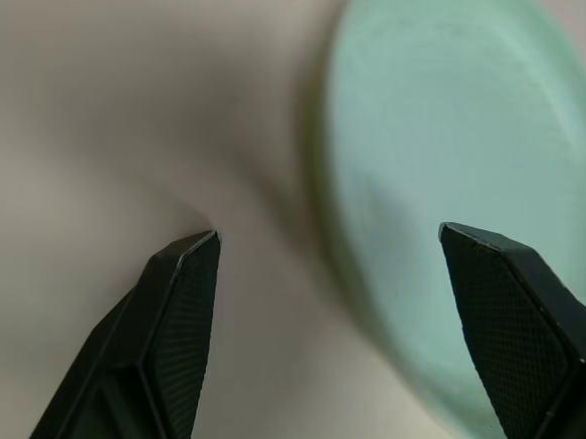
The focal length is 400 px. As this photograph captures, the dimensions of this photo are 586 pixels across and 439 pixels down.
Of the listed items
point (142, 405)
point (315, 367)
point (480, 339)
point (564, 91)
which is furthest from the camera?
point (564, 91)

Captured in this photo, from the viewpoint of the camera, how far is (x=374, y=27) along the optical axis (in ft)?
0.450

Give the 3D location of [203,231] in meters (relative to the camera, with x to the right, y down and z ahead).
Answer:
(-0.023, 0.003, 0.102)

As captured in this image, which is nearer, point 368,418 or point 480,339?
point 480,339

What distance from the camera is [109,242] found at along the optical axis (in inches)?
3.56

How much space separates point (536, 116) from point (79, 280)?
0.209 metres

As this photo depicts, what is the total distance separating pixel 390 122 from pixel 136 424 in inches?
4.57

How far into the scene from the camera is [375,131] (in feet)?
0.432

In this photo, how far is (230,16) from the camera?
116mm

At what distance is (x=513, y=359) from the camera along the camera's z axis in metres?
0.070

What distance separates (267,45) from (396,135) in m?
0.053

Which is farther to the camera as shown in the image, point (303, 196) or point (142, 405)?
point (303, 196)

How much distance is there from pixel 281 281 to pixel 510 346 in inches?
2.28

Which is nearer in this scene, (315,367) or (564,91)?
(315,367)

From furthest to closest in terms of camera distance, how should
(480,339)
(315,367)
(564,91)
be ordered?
(564,91) → (315,367) → (480,339)

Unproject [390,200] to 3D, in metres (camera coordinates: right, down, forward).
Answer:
(0.031, -0.006, 0.127)

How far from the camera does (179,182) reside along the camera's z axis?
0.332ft

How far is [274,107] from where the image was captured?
0.118 meters

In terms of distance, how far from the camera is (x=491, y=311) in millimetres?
78

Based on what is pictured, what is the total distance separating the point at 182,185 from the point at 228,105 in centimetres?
2.7

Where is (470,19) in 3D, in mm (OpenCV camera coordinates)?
(77, -87, 170)

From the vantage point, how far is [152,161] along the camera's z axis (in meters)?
0.099

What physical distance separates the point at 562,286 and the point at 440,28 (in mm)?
131
